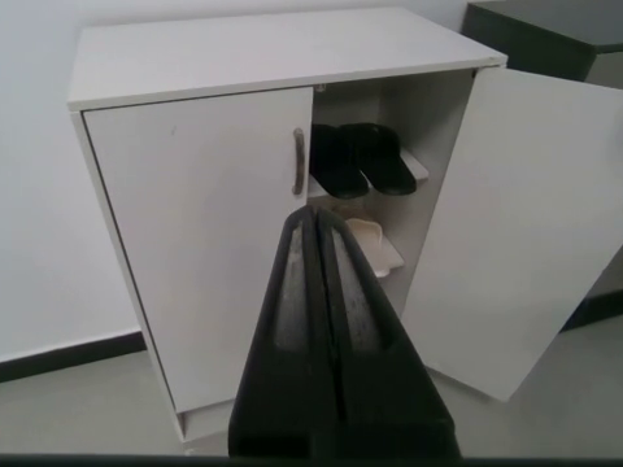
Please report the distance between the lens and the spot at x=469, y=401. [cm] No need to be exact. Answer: 98 cm or so.
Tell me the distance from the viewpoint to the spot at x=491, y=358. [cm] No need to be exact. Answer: The depth is 77 cm.
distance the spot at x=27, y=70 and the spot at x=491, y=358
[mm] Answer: It comes to 860 mm.
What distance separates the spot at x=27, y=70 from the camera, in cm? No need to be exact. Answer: Roughly 55 cm from the viewpoint.
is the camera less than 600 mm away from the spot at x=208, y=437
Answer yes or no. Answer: no
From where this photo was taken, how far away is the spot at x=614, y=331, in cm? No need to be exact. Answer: The spot at x=614, y=331 sits about 115 cm away.
